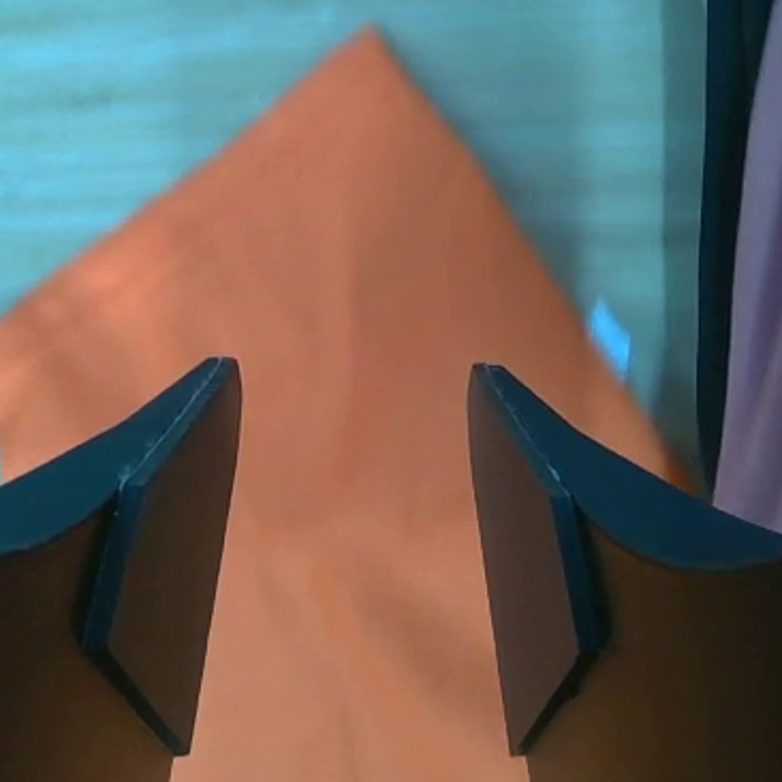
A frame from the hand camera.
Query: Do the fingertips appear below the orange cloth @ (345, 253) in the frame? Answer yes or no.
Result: yes
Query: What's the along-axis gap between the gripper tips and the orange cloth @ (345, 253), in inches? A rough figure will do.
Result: approximately 2 in
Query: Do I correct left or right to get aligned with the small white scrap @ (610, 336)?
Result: right
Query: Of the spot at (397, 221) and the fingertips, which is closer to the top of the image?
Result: the spot at (397, 221)
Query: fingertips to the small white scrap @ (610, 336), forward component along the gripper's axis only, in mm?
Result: approximately 32 mm
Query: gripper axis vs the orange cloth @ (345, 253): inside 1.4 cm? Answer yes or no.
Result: no
